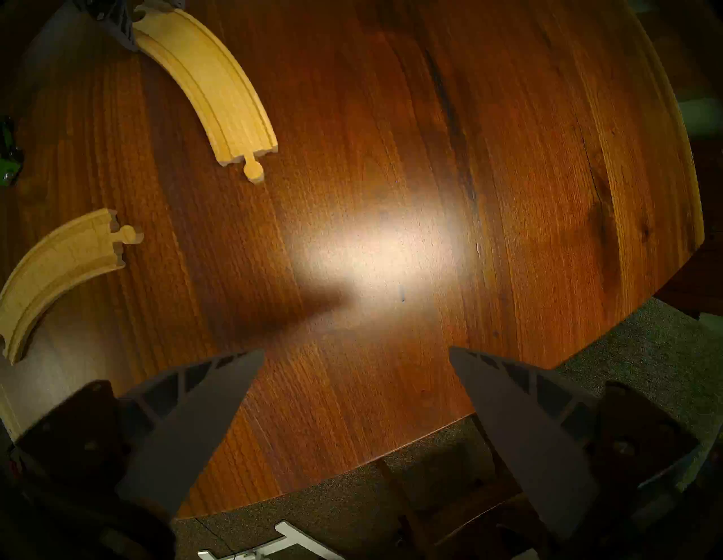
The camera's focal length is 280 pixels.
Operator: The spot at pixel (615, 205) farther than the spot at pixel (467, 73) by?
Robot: Just about 5.9 cm.
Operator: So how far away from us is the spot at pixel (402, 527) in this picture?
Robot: Somewhere near 113.3 cm.
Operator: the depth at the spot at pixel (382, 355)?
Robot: 21.4 cm.
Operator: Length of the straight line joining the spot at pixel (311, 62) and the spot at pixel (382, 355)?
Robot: Somewhere around 22.4 cm.
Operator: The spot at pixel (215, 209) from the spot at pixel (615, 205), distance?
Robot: Straight line: 40.5 cm.
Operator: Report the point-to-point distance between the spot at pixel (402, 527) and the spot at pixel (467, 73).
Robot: They're about 165.8 cm apart.
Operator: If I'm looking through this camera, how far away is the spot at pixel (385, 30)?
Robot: 18.8 cm or so.
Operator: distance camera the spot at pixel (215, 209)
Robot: It's about 17.5 cm away.
